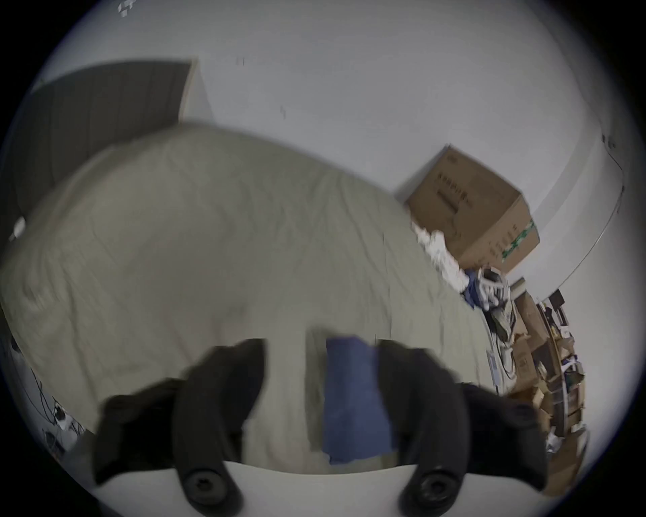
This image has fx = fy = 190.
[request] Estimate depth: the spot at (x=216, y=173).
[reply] Depth: 17.4 in.
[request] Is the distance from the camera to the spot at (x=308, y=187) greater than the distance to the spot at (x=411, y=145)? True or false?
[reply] false
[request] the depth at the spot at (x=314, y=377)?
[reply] It's about 9.2 in away.
